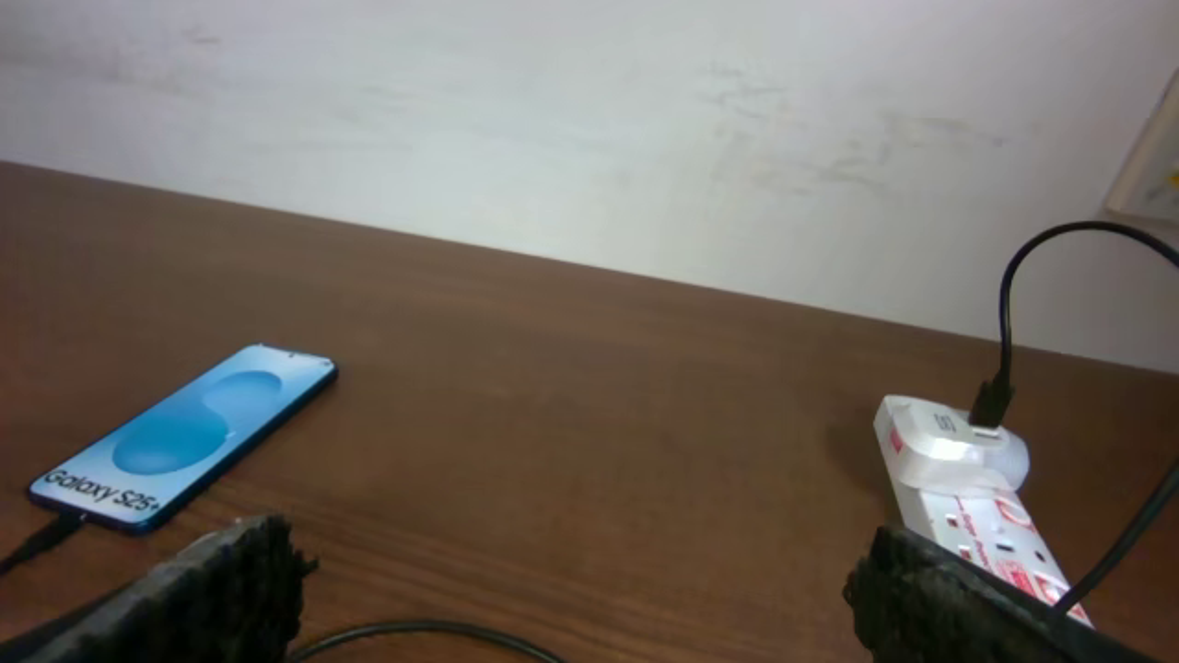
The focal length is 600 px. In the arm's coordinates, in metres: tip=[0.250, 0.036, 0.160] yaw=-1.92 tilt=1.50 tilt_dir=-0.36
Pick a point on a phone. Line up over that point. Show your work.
Phone: at (129, 481)
Going straight down, the gripper lands: below the image
Gap right in the image ≈ -0.220 m
Gap up in the image ≈ 0.163 m
Image right, in the arm's axes = (cos(yaw), sin(yaw)) = (cos(-1.92), sin(-1.92)) = (-0.342, -0.940)
Image up, in the arm's axes = (-sin(yaw), cos(yaw)) = (0.940, -0.342)
Move = gap right · image right + gap up · image up = -0.220 · (-0.342, -0.940) + 0.163 · (0.940, -0.342) = (0.228, 0.151) m
Target = tip + move = (0.250, 0.036) + (0.228, 0.151) = (0.478, 0.187) m
Length of the move = √(0.228² + 0.151²) = 0.273 m
Lined up already (within 0.02 m)? 0.273 ≥ 0.02, so no
